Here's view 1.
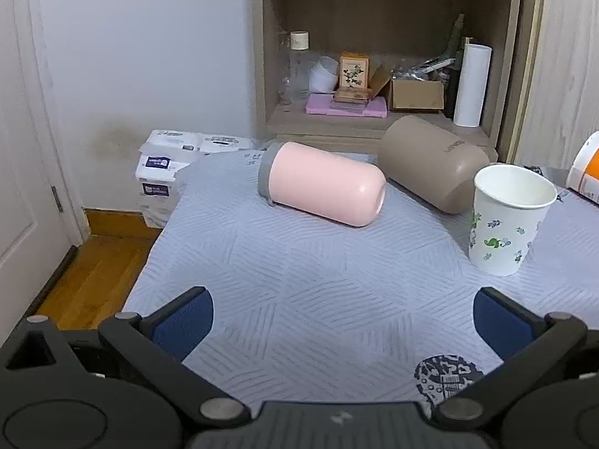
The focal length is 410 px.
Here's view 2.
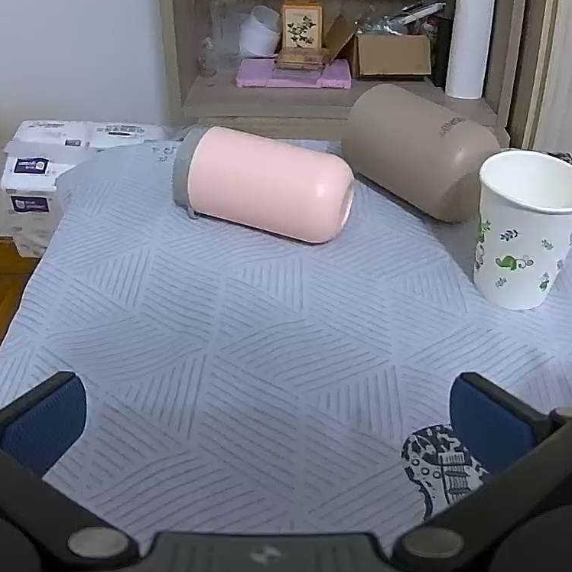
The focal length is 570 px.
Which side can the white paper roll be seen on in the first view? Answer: right
